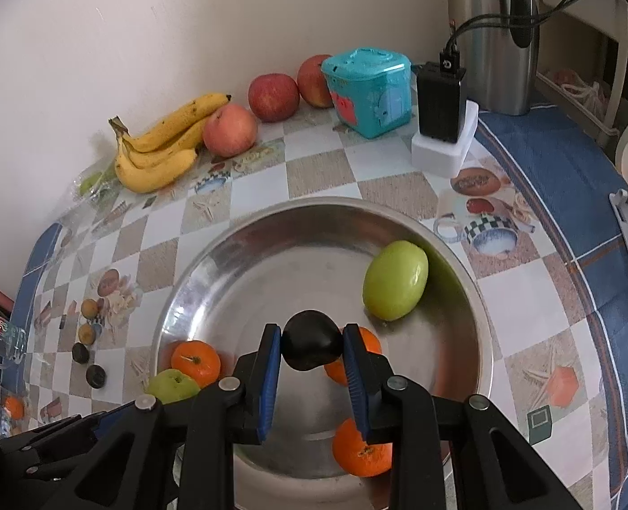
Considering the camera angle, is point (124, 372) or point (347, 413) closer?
point (347, 413)

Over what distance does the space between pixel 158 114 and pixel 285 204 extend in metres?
0.372

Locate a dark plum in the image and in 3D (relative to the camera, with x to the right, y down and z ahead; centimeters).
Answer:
(310,345), at (-0.1, 3.7, 10.9)

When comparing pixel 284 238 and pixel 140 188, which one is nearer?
pixel 284 238

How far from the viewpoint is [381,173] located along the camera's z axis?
0.830ft

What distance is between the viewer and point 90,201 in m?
0.350

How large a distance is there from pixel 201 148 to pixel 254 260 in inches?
9.76

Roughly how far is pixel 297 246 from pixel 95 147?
1.695ft

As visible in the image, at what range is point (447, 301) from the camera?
15.8 cm

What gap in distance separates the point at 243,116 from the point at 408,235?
0.820 feet

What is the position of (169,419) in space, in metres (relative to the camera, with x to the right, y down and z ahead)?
(-0.043, 0.049, 0.063)

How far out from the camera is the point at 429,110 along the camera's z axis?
196mm

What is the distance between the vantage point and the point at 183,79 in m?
0.350

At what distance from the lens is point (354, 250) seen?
0.212 meters

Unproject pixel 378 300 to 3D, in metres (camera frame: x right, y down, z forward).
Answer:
(0.039, 0.027, 0.162)

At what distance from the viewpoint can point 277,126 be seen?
1.150 ft

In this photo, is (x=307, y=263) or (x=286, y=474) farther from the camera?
(x=307, y=263)

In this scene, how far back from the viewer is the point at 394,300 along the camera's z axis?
0.515 feet
